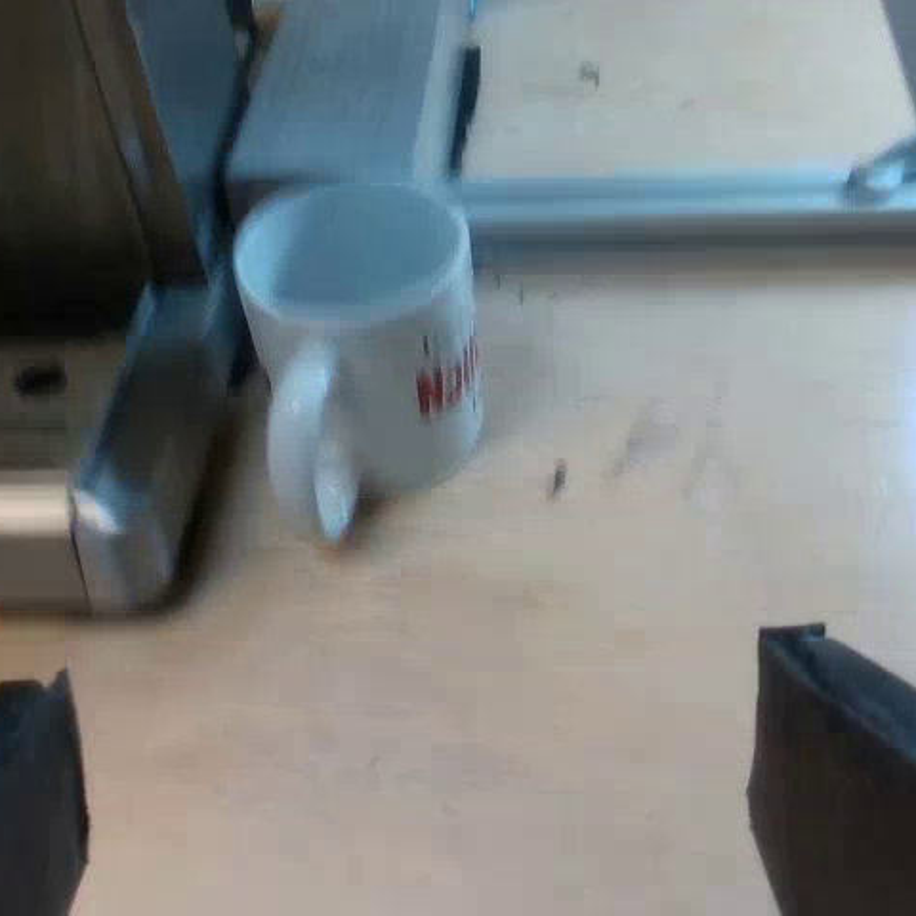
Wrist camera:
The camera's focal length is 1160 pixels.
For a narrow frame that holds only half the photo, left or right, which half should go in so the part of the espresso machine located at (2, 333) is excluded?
right

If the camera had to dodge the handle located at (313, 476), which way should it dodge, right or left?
right

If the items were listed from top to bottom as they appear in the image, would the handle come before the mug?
no

